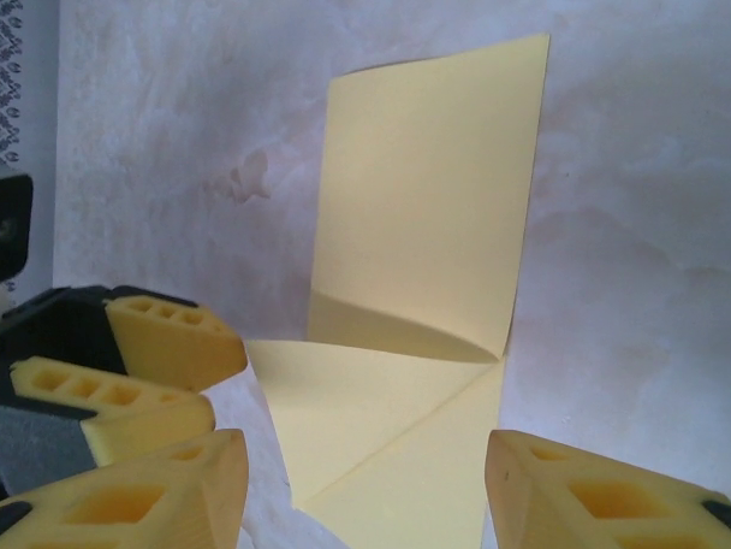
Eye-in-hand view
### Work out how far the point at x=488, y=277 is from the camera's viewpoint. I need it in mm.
150 millimetres

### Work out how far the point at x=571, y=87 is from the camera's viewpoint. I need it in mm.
131 millimetres

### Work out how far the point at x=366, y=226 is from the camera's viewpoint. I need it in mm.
191 millimetres

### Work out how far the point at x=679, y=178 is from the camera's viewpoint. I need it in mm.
113 millimetres

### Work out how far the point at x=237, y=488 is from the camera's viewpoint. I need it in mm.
87 millimetres

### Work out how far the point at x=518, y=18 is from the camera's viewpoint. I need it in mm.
143 millimetres

